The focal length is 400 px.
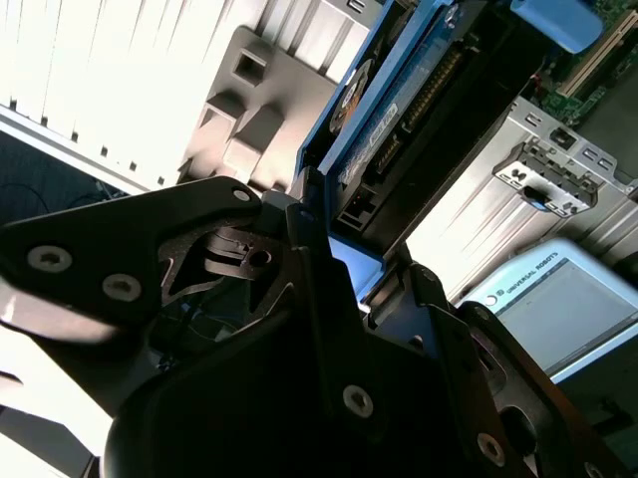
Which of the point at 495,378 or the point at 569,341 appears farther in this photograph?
the point at 569,341

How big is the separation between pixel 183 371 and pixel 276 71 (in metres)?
0.42

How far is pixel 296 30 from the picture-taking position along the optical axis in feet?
1.36

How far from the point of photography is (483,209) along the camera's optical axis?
50.8 centimetres

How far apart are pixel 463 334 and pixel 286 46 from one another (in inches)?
15.89

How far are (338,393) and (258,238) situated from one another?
0.175 feet

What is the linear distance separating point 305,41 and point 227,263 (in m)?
0.38

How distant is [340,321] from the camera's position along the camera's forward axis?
82 mm

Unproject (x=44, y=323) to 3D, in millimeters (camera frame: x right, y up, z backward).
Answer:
(-44, -14, -62)

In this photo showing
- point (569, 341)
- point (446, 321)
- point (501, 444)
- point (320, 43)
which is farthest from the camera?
point (569, 341)

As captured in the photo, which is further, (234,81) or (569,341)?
(569,341)

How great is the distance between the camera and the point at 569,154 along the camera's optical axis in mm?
291

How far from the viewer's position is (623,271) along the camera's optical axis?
0.53 metres

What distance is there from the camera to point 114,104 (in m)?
0.47

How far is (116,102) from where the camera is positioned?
0.47 metres

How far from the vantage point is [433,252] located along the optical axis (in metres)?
0.55

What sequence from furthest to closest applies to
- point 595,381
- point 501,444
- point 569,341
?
point 595,381 → point 569,341 → point 501,444

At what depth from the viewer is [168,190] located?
9.6 cm

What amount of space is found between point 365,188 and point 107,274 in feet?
0.28

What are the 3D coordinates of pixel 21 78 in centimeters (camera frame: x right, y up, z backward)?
(-35.3, 18.9, -46.5)

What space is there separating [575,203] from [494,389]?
31.3cm

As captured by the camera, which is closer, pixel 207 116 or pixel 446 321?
pixel 446 321

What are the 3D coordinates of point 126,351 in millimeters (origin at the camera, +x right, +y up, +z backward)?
(-33, -20, -68)
